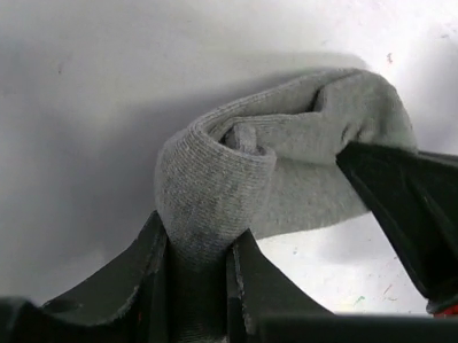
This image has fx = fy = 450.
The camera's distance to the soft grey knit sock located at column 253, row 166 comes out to 124 millimeters.
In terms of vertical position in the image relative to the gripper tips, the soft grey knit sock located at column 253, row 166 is further up.
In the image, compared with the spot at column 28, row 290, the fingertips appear higher.
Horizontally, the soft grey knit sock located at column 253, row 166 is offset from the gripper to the right.
